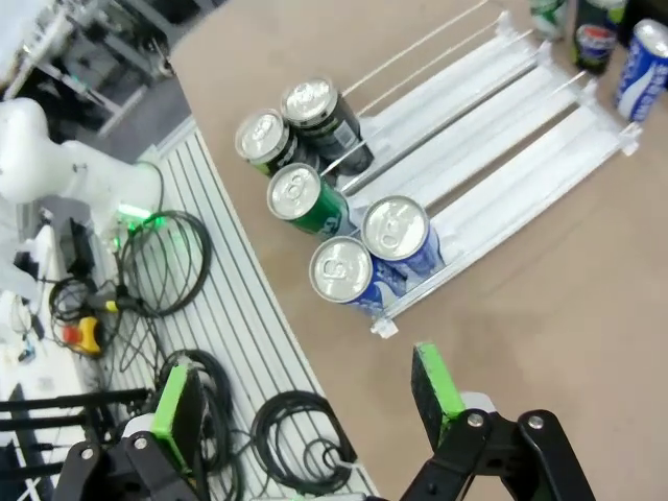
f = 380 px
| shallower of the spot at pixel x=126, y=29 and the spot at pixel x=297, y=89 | the spot at pixel x=297, y=89 |
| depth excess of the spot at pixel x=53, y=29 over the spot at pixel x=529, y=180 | 43 in |
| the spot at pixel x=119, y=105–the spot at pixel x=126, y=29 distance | 22 in |
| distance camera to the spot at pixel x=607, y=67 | 14 in |
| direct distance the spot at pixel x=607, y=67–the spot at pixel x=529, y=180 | 9 in |
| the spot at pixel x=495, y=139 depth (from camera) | 16 in |
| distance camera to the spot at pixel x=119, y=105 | 89 in |
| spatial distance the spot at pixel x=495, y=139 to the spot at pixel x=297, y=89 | 9 in |
